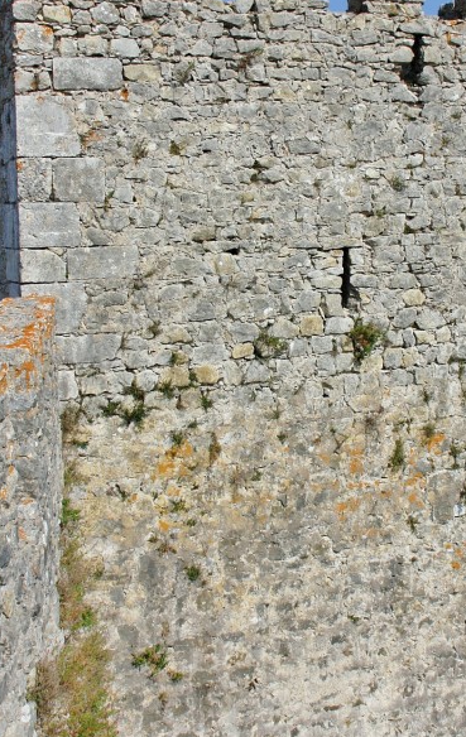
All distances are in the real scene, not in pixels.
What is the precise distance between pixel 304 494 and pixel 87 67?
10.4 ft

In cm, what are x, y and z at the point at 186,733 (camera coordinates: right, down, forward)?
(-30, 242, 700)

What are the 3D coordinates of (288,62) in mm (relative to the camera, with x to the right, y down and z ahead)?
(370, -2050, 6812)

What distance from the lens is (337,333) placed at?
710cm

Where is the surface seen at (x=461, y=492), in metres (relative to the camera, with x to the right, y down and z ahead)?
(1.69, 0.92, 7.59)

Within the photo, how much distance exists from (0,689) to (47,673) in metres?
1.16

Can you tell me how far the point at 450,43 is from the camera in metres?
7.22

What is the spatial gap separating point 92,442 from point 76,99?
7.08 ft

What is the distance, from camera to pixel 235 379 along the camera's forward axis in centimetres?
691

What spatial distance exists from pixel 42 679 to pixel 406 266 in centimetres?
372

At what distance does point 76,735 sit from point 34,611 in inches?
46.6

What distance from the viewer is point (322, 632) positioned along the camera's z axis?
7.28 m

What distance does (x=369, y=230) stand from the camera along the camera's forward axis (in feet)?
23.4

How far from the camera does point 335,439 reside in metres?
7.19

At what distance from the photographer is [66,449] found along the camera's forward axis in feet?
21.6

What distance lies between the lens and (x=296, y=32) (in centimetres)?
680

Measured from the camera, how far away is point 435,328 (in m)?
7.37

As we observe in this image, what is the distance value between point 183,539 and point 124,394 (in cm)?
105
